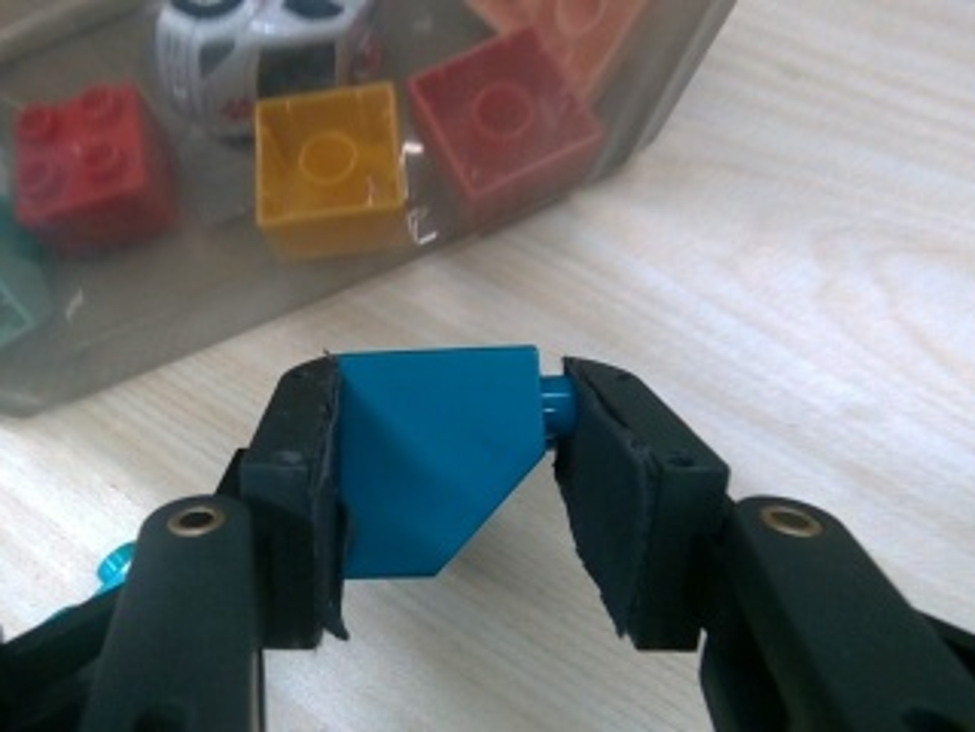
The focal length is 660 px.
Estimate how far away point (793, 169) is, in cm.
16.2
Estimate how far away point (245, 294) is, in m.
0.16
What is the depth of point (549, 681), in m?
0.13
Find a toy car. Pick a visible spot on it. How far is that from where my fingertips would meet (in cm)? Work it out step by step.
Where the fingertips would meet: at (450, 404), depth ≈ 11.2 cm
Toy car: at (245, 50), depth ≈ 14.2 cm
Ahead = object depth - fingertip depth = 14.2 - 11.2 = 3.0 cm
Right of the fingertips ≈ -4.2 cm
Down from the fingertips ≈ -7.4 cm
Distance = sqrt(ahead^2 + right^2 + down^2) = sqrt(3.0^2 + (-4.2)^2 + (-7.4)^2) = 9.0 cm
